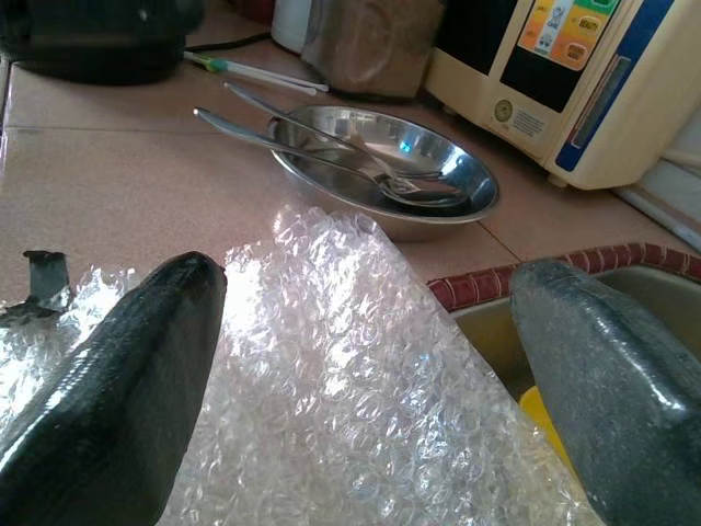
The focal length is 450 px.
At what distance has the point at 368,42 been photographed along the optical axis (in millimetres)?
426

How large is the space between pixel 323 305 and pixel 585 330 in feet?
0.327

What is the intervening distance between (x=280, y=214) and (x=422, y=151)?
137 mm

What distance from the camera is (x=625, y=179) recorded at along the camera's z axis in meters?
0.382

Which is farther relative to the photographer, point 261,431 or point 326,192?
point 326,192

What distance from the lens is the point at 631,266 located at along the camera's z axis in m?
0.345

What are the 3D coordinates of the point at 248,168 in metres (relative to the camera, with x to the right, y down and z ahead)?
(-0.069, -0.061, 0.307)

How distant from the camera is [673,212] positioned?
1.367 feet

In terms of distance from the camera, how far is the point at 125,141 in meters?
0.299

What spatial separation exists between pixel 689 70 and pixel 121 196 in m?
0.403

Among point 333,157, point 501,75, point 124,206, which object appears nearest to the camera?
point 124,206

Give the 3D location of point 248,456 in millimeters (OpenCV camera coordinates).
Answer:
(-27, 55, 119)

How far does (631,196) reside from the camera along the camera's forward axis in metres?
0.416

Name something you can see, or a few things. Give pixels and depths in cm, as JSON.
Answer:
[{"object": "bubble wrap", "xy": [329, 362], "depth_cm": 14.2}]

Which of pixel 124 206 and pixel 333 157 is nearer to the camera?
pixel 124 206

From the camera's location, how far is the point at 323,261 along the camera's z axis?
6.85 inches

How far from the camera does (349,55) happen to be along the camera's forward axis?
0.433 meters

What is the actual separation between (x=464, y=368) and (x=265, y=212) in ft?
0.559
